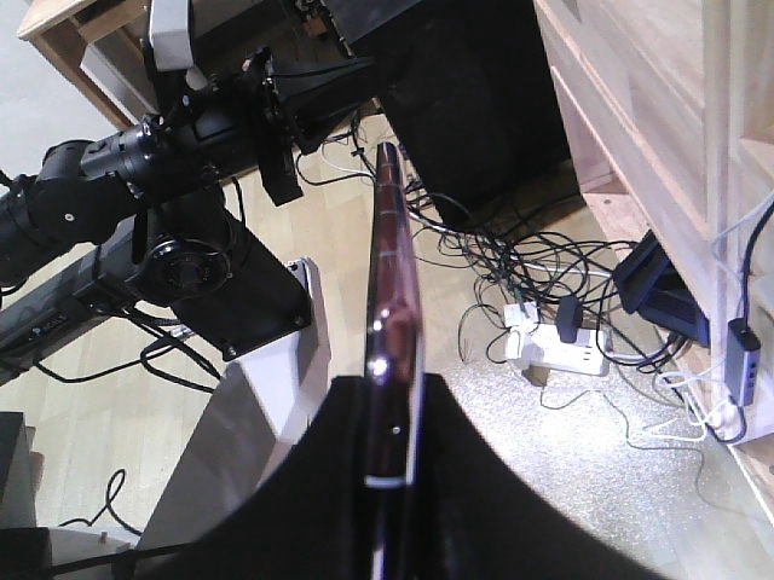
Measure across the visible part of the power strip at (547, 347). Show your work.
True size ≈ 19.2 cm
Opposite edges: (506, 345), (600, 351)
Size in pixels = √((600 − 506)² + (351 − 345)²) = 94 px
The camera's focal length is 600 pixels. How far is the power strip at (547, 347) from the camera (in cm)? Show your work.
Depth = focal length × true size ÷ size in pixels = 600 × 19.2 ÷ 94 = 122.6 cm
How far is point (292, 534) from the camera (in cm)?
6.6
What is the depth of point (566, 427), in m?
1.19
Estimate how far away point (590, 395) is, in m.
1.21
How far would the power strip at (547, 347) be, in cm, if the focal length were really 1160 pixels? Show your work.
Depth = focal length × true size ÷ size in pixels = 1160 × 19.2 ÷ 94 = 236.9 cm
